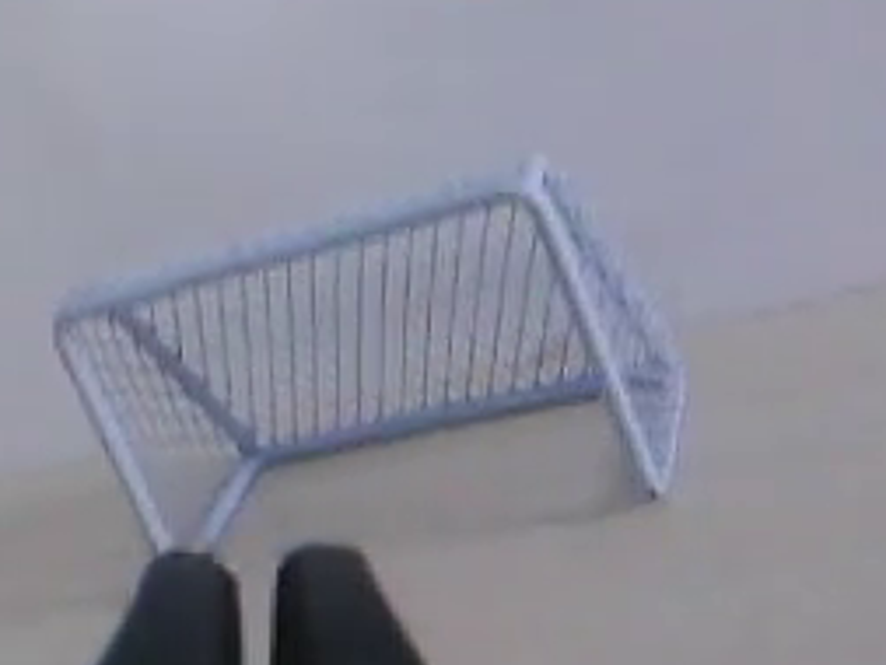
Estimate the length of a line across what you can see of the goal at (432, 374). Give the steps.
Physical span ≈ 22.0 cm
Edge pixels: (115, 468), (652, 310)
Span in pixels = sqrt((652 - 115)^2 + (468 - 310)^2) = 560 px
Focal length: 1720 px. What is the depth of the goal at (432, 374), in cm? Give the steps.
Depth = focal length * physical span / span in pixels = 1720 * 22.0 / 560 = 67.6 cm
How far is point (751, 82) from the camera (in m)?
0.672
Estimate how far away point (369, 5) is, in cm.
70.9
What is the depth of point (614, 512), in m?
0.619
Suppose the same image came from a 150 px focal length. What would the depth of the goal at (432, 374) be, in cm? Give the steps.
Depth = focal length * physical span / span in pixels = 150 * 22.0 / 560 = 5.9 cm
